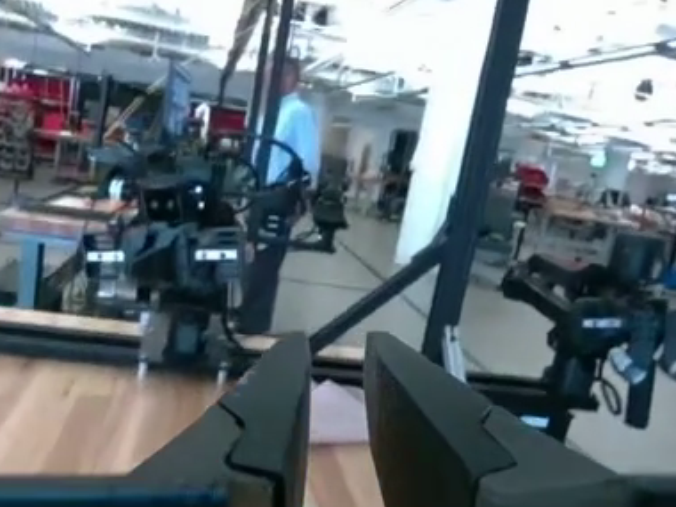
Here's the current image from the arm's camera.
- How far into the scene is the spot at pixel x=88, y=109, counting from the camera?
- 462.4 cm.
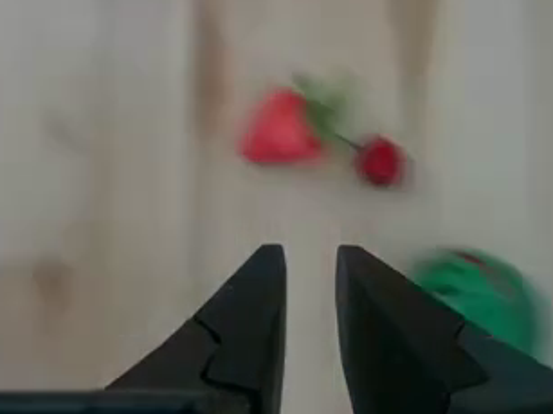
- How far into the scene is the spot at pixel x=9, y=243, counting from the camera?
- 20.9 cm.
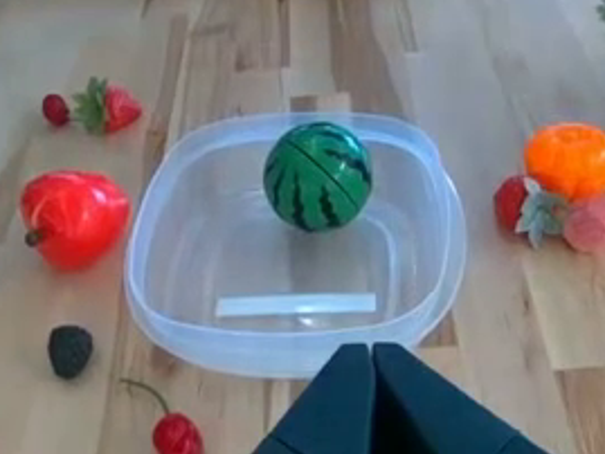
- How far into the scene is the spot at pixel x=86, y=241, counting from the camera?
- 42.5 cm.
